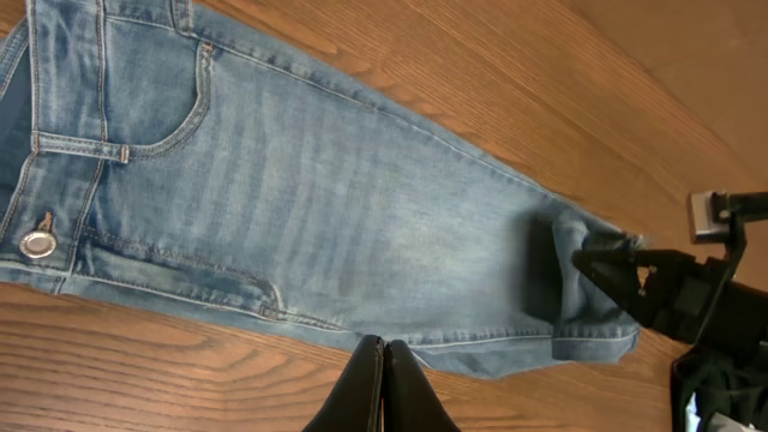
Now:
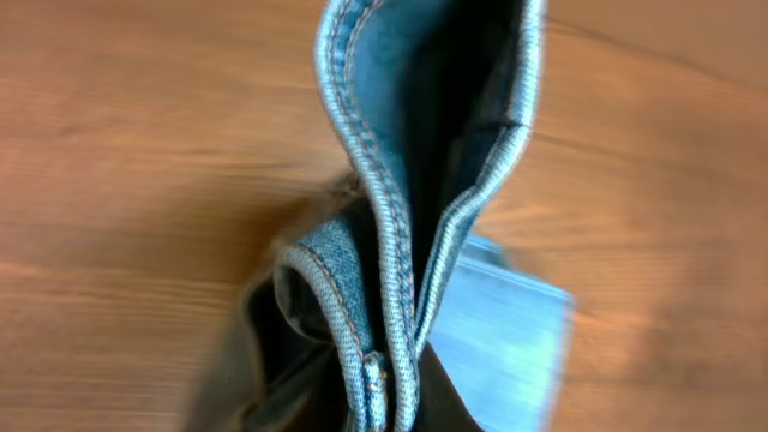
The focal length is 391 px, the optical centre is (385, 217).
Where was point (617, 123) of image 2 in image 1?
[586, 101]
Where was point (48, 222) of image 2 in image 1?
out of view
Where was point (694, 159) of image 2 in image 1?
[641, 161]
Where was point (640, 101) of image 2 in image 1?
[609, 91]
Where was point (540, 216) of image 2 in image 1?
[499, 157]
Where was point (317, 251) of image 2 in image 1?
moved
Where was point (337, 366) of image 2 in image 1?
on the gripper
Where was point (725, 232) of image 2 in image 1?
[651, 235]
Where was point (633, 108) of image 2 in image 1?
[602, 94]
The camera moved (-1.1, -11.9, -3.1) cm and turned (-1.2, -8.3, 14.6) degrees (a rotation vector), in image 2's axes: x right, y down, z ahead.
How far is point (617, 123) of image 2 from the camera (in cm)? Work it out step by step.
Same point in image 1: (586, 101)
Lens distortion: small
Corrected for the turn = (586, 101) rotated by (1.2, 8.3, -14.6) degrees = (623, 23)
Shift in y = 23 - 123 = -100 px
Pixels from centre = 23 - 217 = -194 px
Depth = (focal length * move down - pixels from centre * move ahead) / shift = (391 * (-11.9) - (-194) * (-3.1)) / (-100) = (-4652.9 - 601.4) / (-100) = -5254.3 / (-100) = 52.5 cm
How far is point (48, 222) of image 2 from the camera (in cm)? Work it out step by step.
Same point in image 1: out of view, so can't triangulate
Depth by eye ~ 32.3 cm
